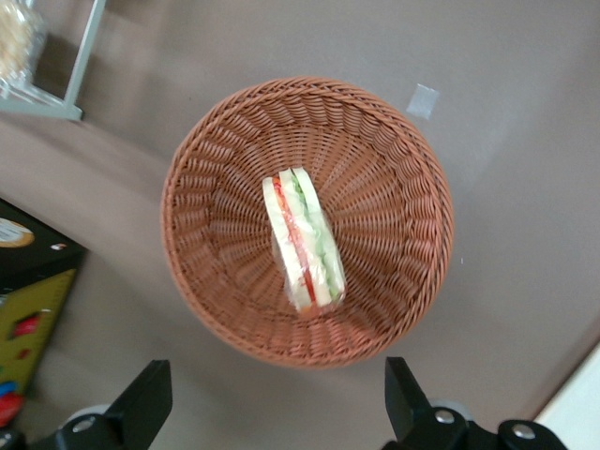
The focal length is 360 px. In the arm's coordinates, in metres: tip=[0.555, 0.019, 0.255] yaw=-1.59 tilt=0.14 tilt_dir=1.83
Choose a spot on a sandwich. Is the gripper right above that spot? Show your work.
Sandwich: pixel (302, 240)
Spot straight below the gripper: (311, 254)
Error right in the picture ≈ -0.009 m
Error up in the picture ≈ 0.010 m
Picture right, in the arm's axes = (cos(yaw), sin(yaw)) = (cos(-1.59), sin(-1.59)) = (-0.019, -1.000)
Picture up, in the arm's axes = (-sin(yaw), cos(yaw)) = (1.000, -0.019)
Move = error right · picture right + error up · picture up = -0.009 · (-0.019, -1.000) + 0.010 · (1.000, -0.019) = (0.010, 0.009) m
Goal = tip + move = (0.555, 0.019) + (0.010, 0.009) = (0.565, 0.028) m
Distance to move = √(0.010² + 0.009²) = 0.013 m
Lined up (within 0.02 m)? 0.013 < 0.02, so yes
